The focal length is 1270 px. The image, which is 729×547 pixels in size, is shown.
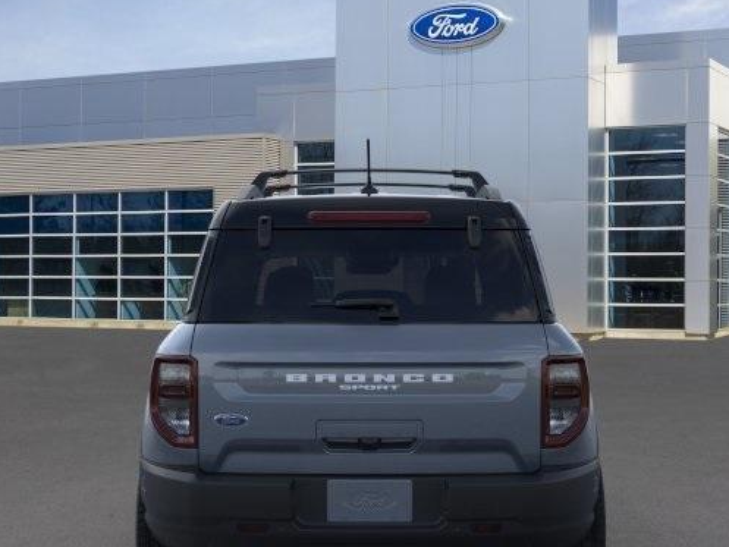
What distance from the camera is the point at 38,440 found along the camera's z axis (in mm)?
11101

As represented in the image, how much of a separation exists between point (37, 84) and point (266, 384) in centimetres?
4682

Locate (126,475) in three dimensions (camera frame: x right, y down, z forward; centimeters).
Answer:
(-171, 146, 914)

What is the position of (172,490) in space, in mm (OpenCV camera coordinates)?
(-740, 836, 4883)

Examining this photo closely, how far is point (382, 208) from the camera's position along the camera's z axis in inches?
204

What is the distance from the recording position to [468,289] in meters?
5.10

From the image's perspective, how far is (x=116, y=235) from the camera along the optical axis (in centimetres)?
3401

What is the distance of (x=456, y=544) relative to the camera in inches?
190

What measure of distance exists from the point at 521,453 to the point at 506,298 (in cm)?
64

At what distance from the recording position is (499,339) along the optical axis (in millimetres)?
4902

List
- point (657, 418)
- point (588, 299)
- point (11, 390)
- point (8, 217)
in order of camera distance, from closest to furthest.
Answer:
point (657, 418) < point (11, 390) < point (588, 299) < point (8, 217)

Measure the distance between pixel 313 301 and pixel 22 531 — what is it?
314 cm

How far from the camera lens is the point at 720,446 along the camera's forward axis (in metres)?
10.8

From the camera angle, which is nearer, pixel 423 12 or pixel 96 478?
pixel 96 478

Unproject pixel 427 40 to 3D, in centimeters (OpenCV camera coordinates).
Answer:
(145, -535, 2914)

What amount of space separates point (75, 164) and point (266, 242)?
1197 inches

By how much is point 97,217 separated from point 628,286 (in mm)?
14456

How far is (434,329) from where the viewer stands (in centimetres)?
493

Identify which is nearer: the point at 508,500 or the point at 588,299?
the point at 508,500

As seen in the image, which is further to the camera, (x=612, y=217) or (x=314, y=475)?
(x=612, y=217)

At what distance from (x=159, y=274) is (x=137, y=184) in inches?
98.5

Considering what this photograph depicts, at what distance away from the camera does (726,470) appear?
958cm

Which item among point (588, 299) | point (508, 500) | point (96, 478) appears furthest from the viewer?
point (588, 299)
